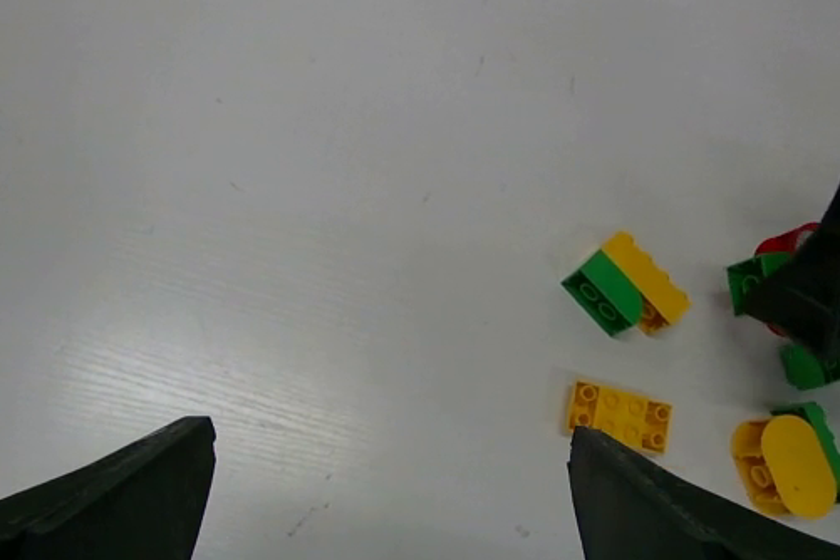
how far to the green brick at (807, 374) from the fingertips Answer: About 370 mm.
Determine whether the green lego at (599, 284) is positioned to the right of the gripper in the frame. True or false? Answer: True.
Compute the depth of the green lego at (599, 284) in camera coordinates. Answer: About 387 mm.
